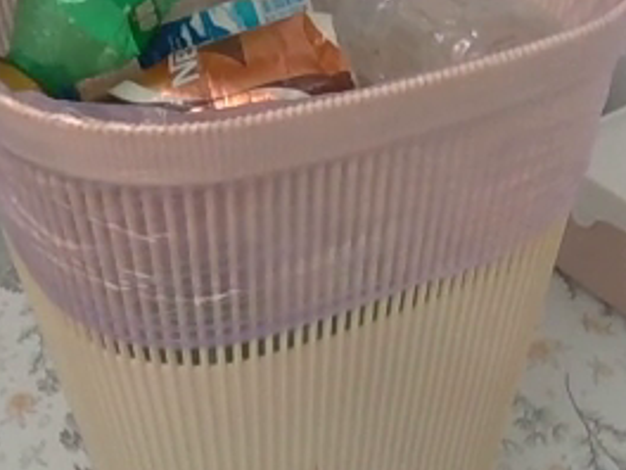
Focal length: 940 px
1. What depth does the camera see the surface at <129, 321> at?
31.2 cm
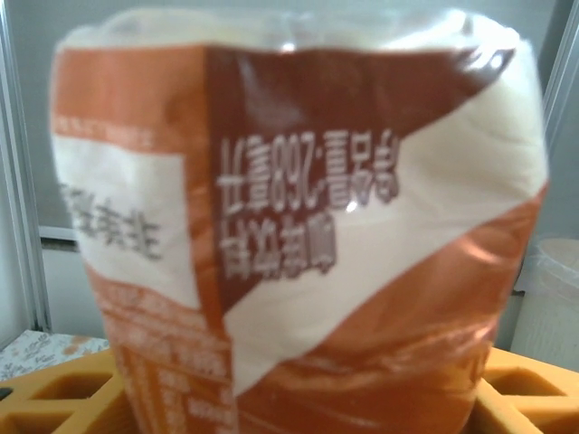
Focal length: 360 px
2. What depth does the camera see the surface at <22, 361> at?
70.7 cm
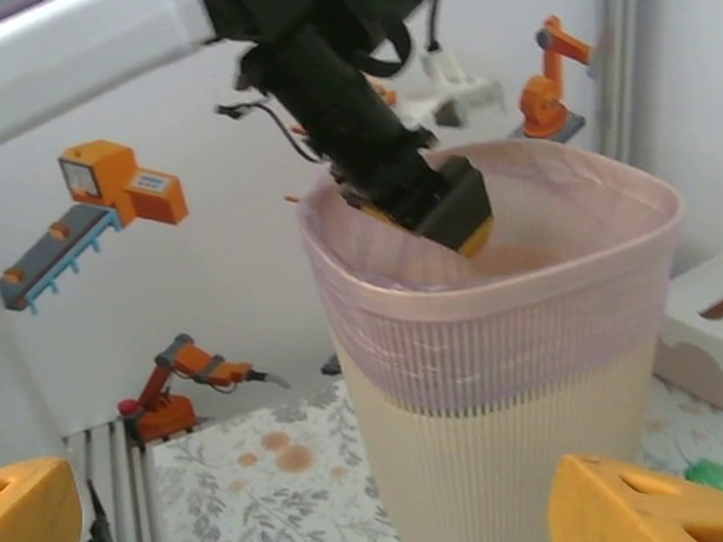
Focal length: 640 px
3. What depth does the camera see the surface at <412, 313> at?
38.5 cm
